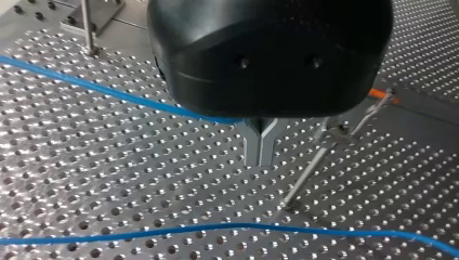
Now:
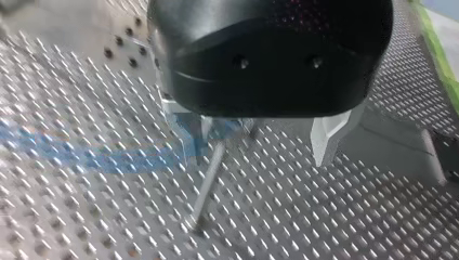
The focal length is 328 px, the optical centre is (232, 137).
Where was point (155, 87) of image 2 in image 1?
hidden
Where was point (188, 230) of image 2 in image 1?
[283, 209]
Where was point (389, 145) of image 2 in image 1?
[437, 124]
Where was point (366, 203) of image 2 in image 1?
[422, 178]
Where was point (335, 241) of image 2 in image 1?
[399, 212]
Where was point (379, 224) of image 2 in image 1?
[435, 196]
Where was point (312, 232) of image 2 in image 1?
[380, 206]
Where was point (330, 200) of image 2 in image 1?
[392, 178]
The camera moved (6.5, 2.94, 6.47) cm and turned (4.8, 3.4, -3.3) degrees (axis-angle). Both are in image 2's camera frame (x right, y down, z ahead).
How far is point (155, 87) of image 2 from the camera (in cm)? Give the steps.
Match in image 1: hidden, so can't triangulate
Estimated depth ≈ 38.5 cm
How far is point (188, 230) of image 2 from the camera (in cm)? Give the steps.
Match in image 1: (283, 209)
Lens distortion: small
Corrected for the turn = (283, 209) rotated by (-4.8, -3.4, 3.3) degrees = (259, 240)
Parallax in x = 259 - 188 = 71 px
Pixels from centre = 259 - 232 = 27 px
Depth = (focal length * move right - pixels from centre * move ahead) / parallax = (328 * 6.5 - 27 * 6.47) / 71 = (2132 - 174.69) / 71 = 1957.31 / 71 = 27.6 cm
